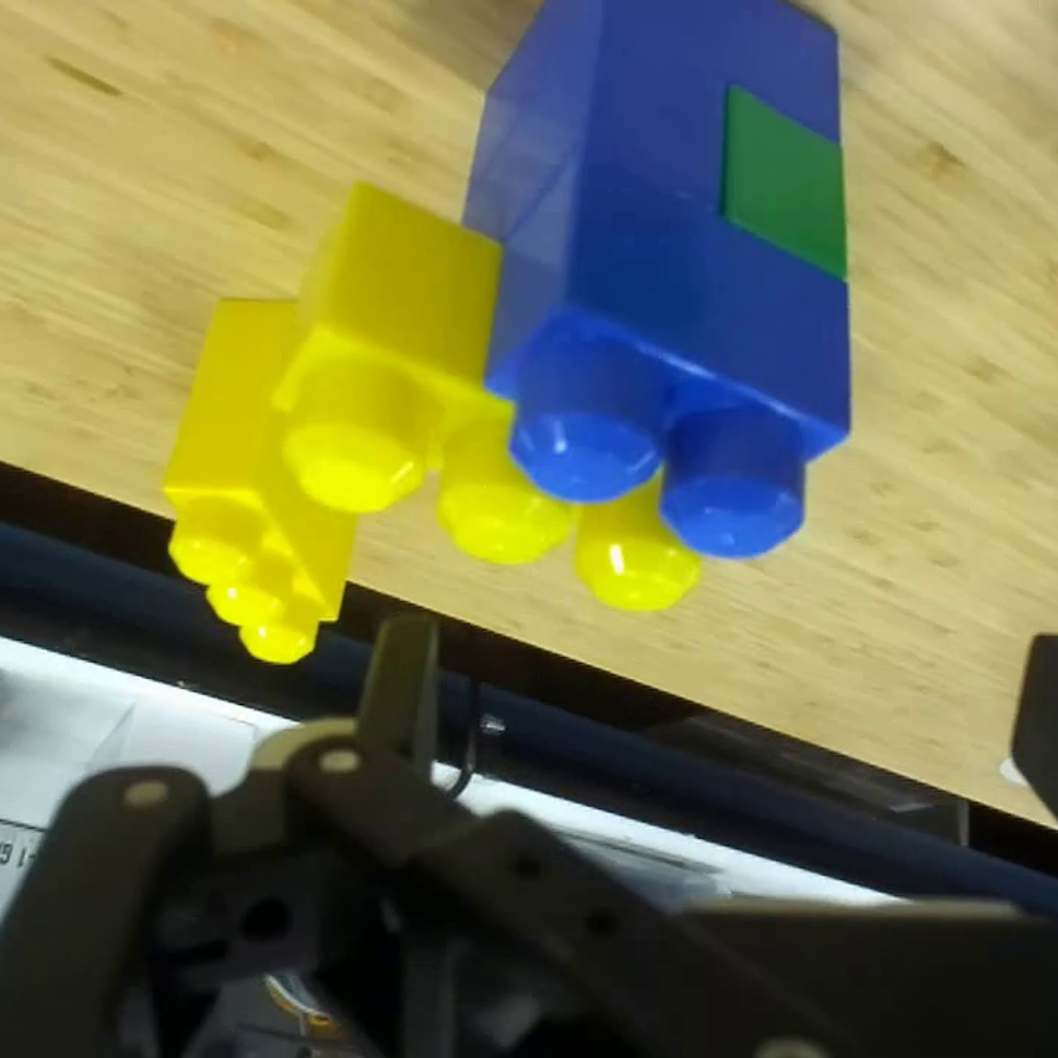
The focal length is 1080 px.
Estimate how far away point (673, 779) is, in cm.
73.9
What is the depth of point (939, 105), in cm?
26.7
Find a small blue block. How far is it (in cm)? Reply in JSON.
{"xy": [667, 347], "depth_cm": 17.9}
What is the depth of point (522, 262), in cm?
19.5
